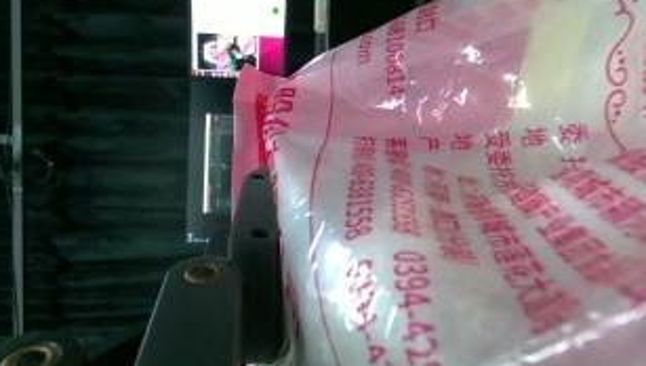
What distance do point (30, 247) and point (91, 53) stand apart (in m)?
1.032

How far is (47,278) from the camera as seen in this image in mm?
2253

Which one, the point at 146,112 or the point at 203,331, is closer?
the point at 203,331

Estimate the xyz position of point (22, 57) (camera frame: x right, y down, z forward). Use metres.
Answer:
(-1.495, -0.623, 2.215)

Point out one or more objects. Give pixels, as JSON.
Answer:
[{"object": "bag", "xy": [506, 213]}]

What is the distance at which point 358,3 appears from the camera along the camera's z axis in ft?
4.269

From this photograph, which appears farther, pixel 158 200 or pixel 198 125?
pixel 158 200

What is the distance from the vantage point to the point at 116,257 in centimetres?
226.4

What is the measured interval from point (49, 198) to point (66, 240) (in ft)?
0.756

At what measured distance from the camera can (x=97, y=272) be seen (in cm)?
226.3

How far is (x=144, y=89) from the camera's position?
7.405 feet

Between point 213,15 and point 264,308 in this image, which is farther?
point 213,15

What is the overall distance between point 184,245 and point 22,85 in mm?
1131

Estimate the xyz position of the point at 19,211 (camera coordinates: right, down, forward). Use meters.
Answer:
(-1.539, 0.144, 2.230)

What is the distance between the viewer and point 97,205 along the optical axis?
7.413 feet

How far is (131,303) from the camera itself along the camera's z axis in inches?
89.44

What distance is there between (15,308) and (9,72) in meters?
1.196

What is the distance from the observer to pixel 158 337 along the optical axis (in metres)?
0.062
